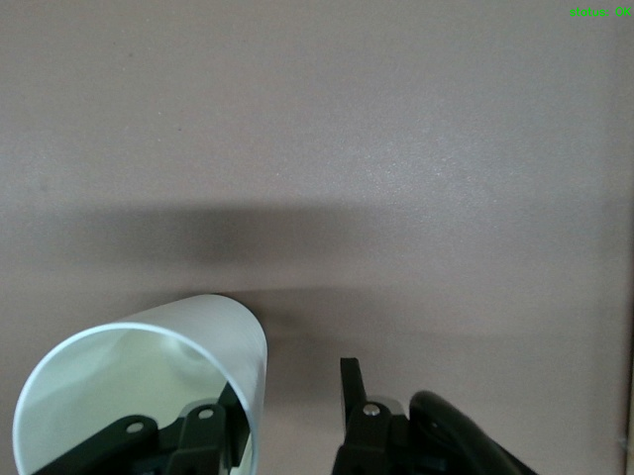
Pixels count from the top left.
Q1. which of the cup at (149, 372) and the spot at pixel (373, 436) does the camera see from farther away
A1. The cup at (149, 372)

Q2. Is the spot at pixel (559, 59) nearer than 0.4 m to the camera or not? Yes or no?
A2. Yes

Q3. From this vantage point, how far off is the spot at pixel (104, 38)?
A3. 0.183 m

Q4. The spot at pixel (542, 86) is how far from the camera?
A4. 0.181 m

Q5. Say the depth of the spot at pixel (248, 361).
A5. 0.143 m

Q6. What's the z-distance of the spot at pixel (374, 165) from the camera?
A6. 0.186 m

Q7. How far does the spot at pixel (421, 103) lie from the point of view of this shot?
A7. 0.183 m

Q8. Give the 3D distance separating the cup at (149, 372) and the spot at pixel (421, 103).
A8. 0.182 m

